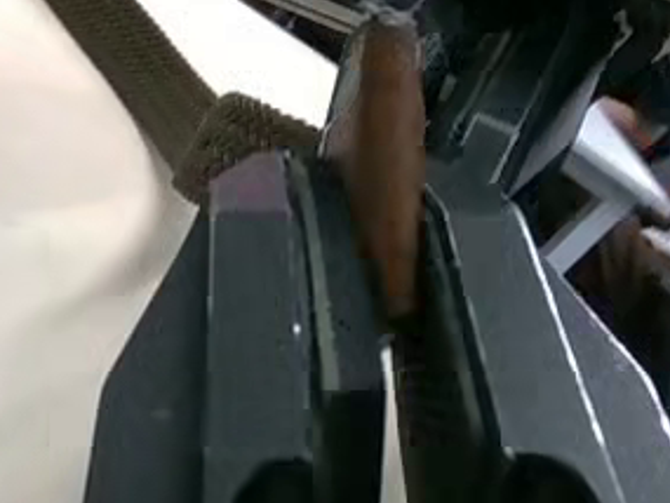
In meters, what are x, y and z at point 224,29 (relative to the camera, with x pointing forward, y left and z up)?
(0.529, 0.065, 0.129)

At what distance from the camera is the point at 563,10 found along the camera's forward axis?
0.548 ft

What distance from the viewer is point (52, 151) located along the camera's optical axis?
29.0cm

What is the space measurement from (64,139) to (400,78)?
0.242 meters

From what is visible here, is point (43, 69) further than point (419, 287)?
Yes

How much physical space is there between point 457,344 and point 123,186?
0.248 m

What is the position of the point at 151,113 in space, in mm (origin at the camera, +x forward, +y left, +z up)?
(337, 68, 51)

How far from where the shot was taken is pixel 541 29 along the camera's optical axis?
0.165 metres

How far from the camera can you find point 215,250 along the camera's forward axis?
0.070 meters

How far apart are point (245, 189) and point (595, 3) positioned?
112 millimetres

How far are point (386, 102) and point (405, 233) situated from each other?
11 mm

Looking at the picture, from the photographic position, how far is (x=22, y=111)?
0.297 meters

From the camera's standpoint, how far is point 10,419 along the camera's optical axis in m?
0.199

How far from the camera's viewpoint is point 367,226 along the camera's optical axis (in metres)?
0.074

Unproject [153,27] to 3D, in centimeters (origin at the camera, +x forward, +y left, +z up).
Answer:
(34.6, 6.9, 8.6)

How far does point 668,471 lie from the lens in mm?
63

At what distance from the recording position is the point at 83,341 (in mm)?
234
